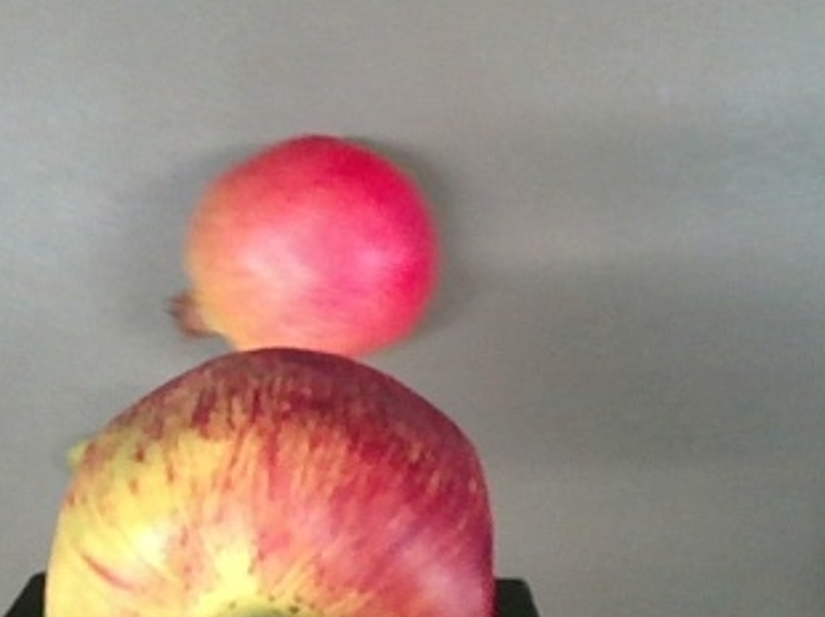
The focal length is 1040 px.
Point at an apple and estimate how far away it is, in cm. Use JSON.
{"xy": [270, 597], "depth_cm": 12.7}
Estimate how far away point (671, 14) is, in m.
0.360
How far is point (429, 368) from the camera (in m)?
0.371
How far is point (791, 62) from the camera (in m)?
0.361
